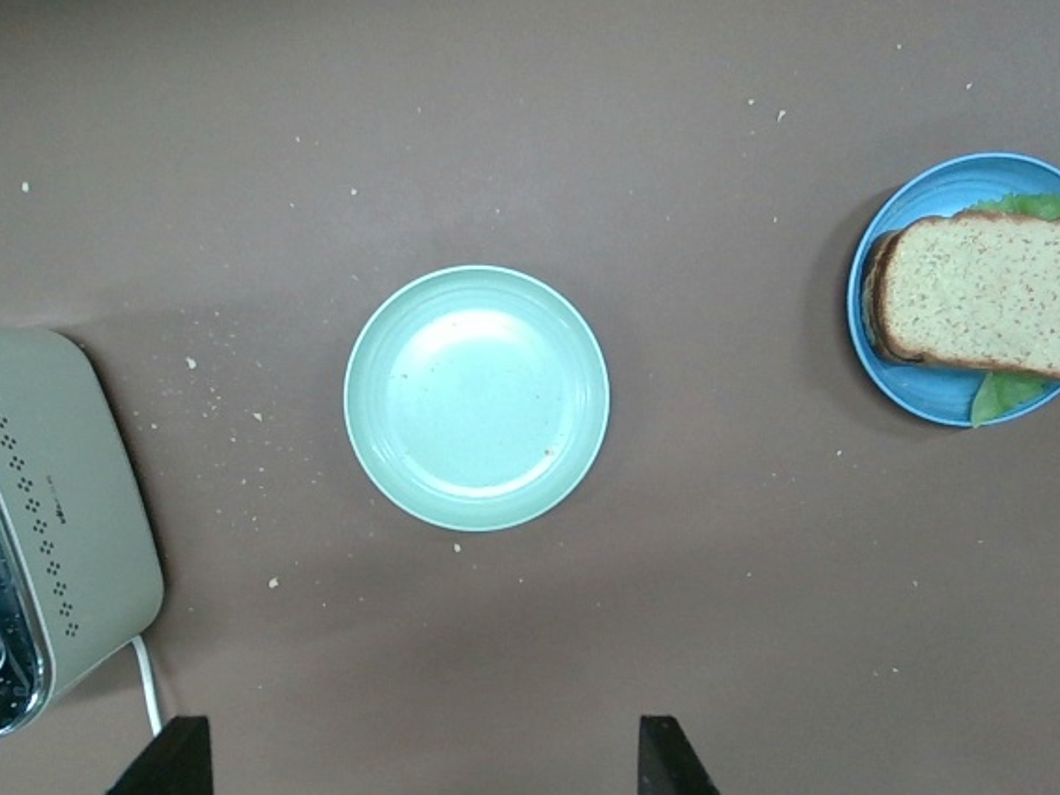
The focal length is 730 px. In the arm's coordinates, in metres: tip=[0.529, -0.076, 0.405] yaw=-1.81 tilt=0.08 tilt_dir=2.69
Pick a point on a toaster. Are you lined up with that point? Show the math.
Toaster: at (15, 569)
Spot straight below the gripper: (468, 452)
Error right in the picture ≈ -0.249 m
Error up in the picture ≈ -0.033 m
Picture right, in the arm's axes = (cos(yaw), sin(yaw)) = (cos(-1.81), sin(-1.81)) = (-0.237, -0.972)
Picture up, in the arm's axes = (-sin(yaw), cos(yaw)) = (0.972, -0.237)
Move = error right × picture right + error up × picture up = -0.249 × (-0.237, -0.972) + (-0.033) × (0.972, -0.237) = (0.027, 0.250) m
Target = tip + move = (0.529, -0.076) + (0.027, 0.250) = (0.556, 0.174) m
Distance to move = √(0.027² + 0.250²) = 0.251 m
Lined up (within 0.02 m)? 0.251 ≥ 0.02, so no
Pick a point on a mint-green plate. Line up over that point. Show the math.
Mint-green plate: at (477, 378)
Spot straight below the gripper: (468, 452)
Error right in the picture ≈ 0.009 m
Error up in the picture ≈ 0.057 m
Picture right, in the arm's axes = (cos(yaw), sin(yaw)) = (cos(-1.81), sin(-1.81)) = (-0.237, -0.972)
Picture up, in the arm's axes = (-sin(yaw), cos(yaw)) = (0.972, -0.237)
Move = error right × picture right + error up × picture up = 0.009 × (-0.237, -0.972) + 0.057 × (0.972, -0.237) = (0.053, -0.022) m
Target = tip + move = (0.529, -0.076) + (0.053, -0.022) = (0.582, -0.098) m
Distance to move = √(0.053² + (-0.022)²) = 0.057 m
Lined up already (within 0.02 m)? 0.057 ≥ 0.02, so no
